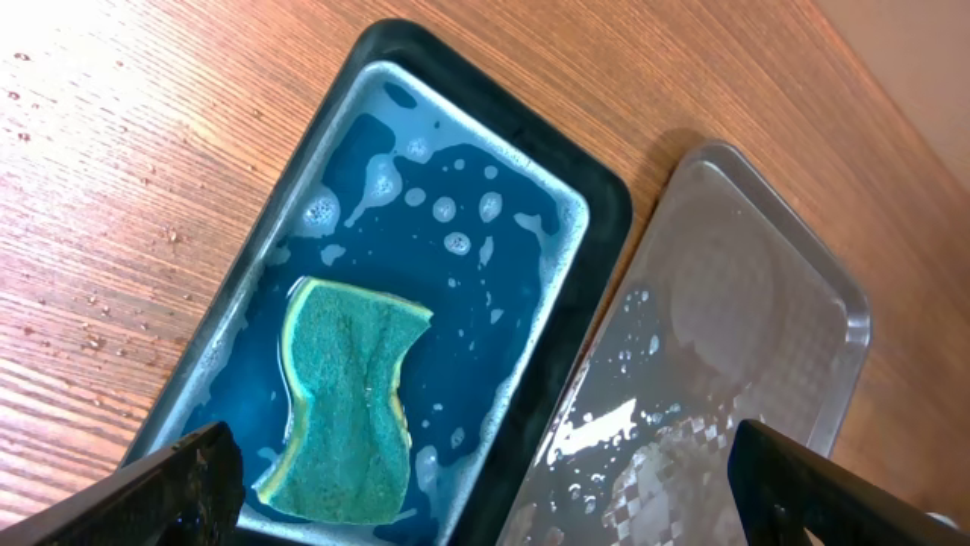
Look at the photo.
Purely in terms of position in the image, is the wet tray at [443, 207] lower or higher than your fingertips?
higher
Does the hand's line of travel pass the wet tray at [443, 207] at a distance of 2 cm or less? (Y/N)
N
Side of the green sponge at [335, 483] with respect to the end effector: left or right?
left
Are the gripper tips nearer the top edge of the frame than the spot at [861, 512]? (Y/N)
Y
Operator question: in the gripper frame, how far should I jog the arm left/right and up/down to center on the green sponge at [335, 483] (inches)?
2.9 in to the left and 5.0 in down
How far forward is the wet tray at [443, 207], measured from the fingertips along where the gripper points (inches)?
~8.1 in
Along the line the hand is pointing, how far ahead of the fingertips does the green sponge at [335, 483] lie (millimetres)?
~101 mm
